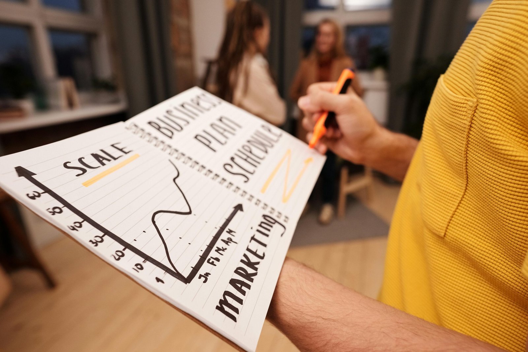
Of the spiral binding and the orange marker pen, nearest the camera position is the spiral binding.
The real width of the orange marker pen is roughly 1.5 cm.
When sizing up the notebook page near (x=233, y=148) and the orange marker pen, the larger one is the notebook page.
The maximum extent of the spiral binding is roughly 21.9 cm.
